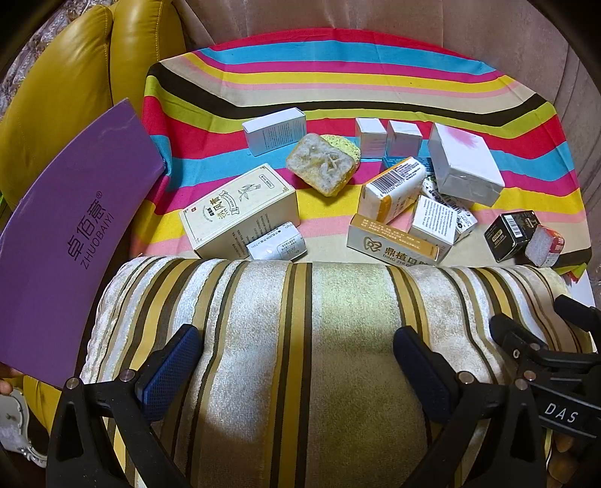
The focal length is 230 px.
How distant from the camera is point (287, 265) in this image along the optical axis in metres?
0.14

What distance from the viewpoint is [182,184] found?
27.9 centimetres

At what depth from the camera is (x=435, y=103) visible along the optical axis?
362 mm

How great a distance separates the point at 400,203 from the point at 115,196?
260 mm

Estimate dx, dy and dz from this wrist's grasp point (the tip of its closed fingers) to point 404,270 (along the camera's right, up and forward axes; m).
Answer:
(0.071, 0.027, 0.010)

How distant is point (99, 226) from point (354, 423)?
9.01 inches

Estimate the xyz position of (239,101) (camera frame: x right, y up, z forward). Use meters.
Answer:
(-0.112, 0.310, 0.368)

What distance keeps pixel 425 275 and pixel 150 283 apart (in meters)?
0.18

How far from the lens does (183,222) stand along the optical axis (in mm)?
175

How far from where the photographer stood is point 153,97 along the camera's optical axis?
22.2cm

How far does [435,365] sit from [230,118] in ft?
1.44

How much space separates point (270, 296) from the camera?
4.65 inches

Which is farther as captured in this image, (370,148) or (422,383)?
(370,148)

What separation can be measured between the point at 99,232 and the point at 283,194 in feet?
0.55

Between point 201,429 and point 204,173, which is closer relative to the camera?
point 201,429

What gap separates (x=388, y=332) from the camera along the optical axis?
0.10 metres

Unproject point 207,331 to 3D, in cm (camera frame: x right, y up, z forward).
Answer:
(-4.3, -3.5, 10.3)

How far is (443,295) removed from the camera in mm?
116

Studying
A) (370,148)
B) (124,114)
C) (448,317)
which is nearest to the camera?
(448,317)

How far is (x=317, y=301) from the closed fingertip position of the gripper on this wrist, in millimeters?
22

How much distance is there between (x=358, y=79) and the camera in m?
0.40

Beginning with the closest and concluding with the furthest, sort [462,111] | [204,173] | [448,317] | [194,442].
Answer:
[194,442]
[448,317]
[204,173]
[462,111]

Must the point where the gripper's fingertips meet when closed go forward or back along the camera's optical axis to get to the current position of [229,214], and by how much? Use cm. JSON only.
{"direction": "forward", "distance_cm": 4.3}

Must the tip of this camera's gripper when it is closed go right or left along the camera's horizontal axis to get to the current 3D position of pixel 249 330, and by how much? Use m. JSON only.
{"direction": "left", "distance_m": 0.022}

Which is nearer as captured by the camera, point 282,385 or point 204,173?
point 282,385

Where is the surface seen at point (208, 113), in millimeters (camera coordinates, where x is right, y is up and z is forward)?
(-154, 254, 324)

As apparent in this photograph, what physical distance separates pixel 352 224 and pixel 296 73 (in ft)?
1.47
